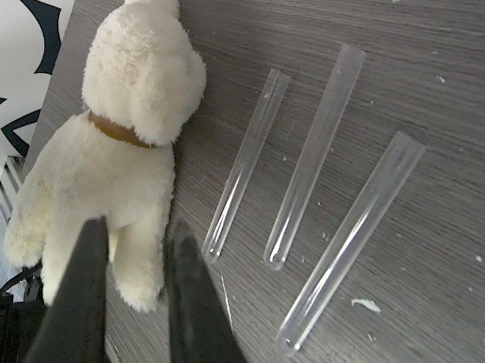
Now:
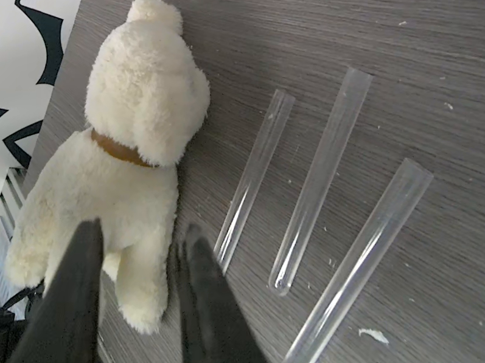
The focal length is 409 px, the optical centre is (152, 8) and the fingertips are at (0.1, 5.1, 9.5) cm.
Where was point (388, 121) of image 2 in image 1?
[381, 96]
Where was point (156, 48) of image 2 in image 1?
[153, 29]
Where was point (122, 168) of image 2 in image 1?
[119, 148]
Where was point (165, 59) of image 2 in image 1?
[161, 40]
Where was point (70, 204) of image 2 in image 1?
[67, 184]
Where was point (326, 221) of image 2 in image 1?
[320, 195]
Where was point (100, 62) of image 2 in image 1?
[97, 43]
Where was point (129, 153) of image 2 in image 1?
[126, 133]
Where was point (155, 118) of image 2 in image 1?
[151, 97]
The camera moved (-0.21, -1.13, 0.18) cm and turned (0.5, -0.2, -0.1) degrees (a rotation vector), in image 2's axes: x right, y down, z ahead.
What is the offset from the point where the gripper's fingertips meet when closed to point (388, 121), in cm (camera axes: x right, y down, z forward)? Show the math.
Same point in image 1: (381, 96)
Lens distortion: small, but non-square pixels can throw off triangulation
Estimated depth ≈ 25.6 cm
Right of the camera ≈ 14.8 cm
Down from the camera ≈ 6.6 cm
From the fingertips = (right, down, depth) - fingertips = (14.8, 6.6, 25.6) - (0.1, 5.1, 9.5) = (14.7, 1.5, 16.1) cm
Between the fingers? no
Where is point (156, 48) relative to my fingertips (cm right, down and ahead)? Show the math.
Same point in image 1: (153, 29)
Lens distortion: small, but non-square pixels can throw off triangulation
Estimated depth ≈ 32.4 cm
Right of the camera ≈ 0.3 cm
Down from the camera ≈ 2.9 cm
From the fingertips = (right, down, depth) - fingertips = (0.3, 2.9, 32.4) - (0.1, 5.1, 9.5) = (0.2, -2.2, 22.9) cm
Between the fingers? no
